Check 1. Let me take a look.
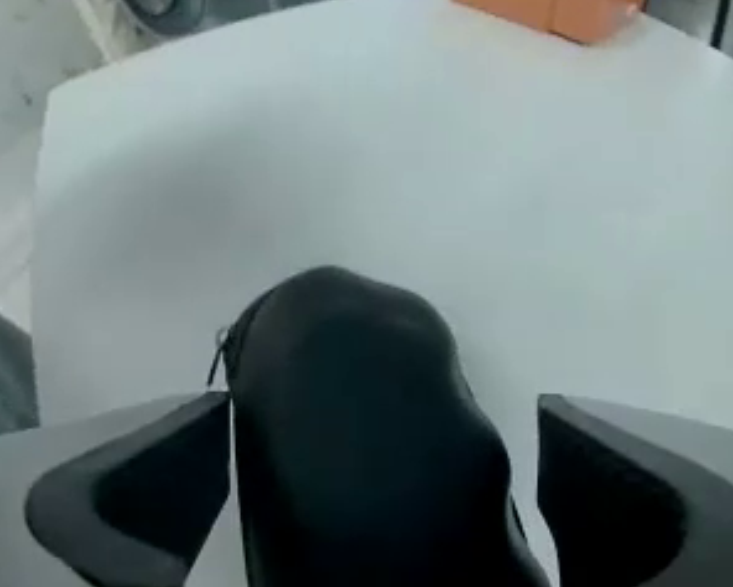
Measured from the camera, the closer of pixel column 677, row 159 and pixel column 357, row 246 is pixel column 357, row 246.
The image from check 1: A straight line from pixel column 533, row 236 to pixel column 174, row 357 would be 0.201 metres long.
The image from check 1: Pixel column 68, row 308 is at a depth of 0.180 metres.
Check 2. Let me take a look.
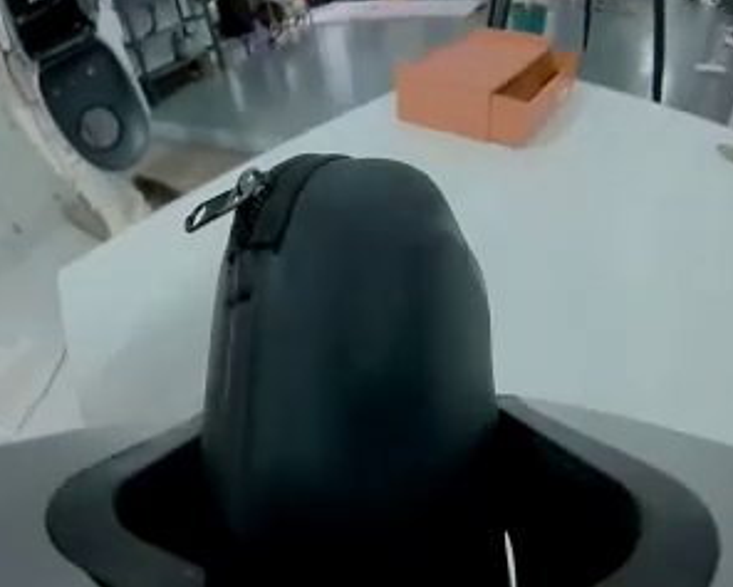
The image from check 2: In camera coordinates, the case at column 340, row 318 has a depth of 0.077 metres.
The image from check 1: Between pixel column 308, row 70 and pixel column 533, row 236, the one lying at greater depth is pixel column 308, row 70.
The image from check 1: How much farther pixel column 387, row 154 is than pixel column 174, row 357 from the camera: 0.068 metres.
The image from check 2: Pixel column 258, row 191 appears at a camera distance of 0.085 metres.
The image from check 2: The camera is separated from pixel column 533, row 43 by 0.478 metres.
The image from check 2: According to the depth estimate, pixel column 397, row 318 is 0.080 metres from the camera.
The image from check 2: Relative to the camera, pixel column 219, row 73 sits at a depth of 2.186 metres.
